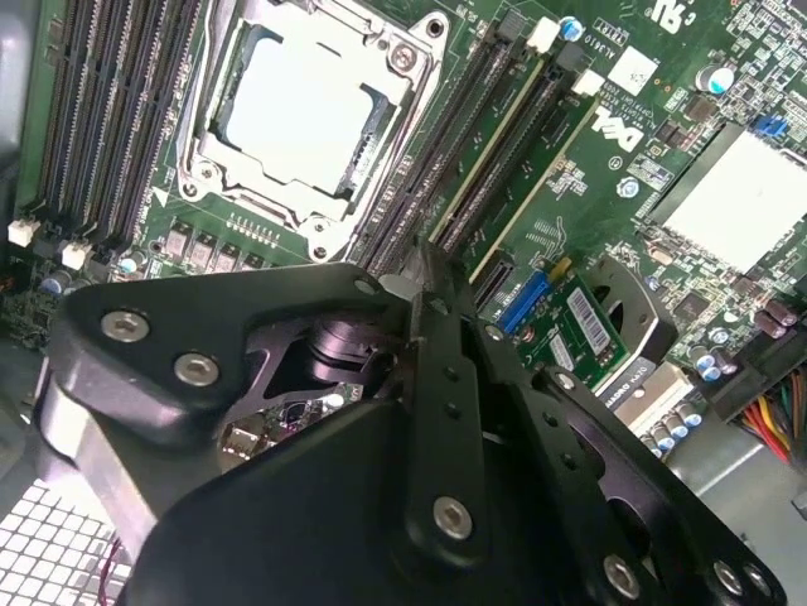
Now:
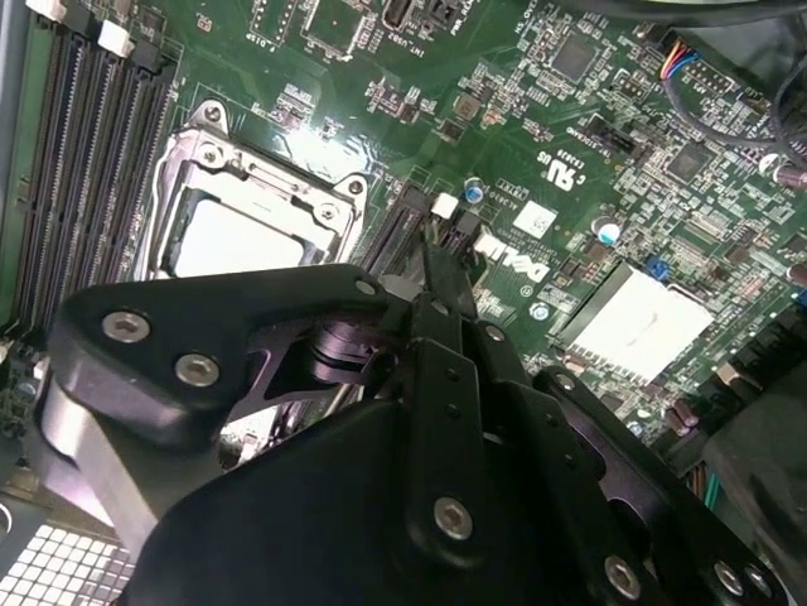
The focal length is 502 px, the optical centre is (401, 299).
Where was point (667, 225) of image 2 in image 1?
[782, 77]
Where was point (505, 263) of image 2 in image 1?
[594, 127]
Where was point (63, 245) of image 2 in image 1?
[98, 105]
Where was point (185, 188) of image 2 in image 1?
[243, 25]
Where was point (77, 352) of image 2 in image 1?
on the gripper
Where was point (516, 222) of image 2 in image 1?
[611, 75]
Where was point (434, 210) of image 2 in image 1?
[531, 40]
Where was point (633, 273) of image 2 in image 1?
[739, 137]
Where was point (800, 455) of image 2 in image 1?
out of view
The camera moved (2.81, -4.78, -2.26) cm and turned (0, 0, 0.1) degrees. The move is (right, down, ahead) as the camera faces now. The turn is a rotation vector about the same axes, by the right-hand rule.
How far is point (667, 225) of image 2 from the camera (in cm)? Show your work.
In image 1: (782, 77)
Lens distortion: small
With the camera's turn undone = (782, 77) rotated by (0, 0, -0.1) degrees = (782, 76)
Parallax in y = 76 − 225 = -149 px
Pixels from centre = 76 − 299 = -223 px
Depth = (focal length × move down − pixels from centre × move ahead) / parallax = (502 × (-4.78) − (-223) × (-2.26)) / (-149) = (-2399.56 − 503.98) / (-149) = -2903.54 / (-149) = 19.5 cm
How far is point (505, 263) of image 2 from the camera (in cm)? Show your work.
In image 1: (594, 127)
Lens distortion: small
With the camera's turn undone = (594, 127) rotated by (0, 0, -0.1) degrees = (594, 127)
Parallax in y = 127 − 263 = -136 px
Pixels from centre = 127 − 299 = -172 px
Depth = (focal length × move down − pixels from centre × move ahead) / parallax = (502 × (-4.78) − (-172) × (-2.26)) / (-136) = (-2399.56 − 388.72) / (-136) = -2788.28 / (-136) = 20.5 cm
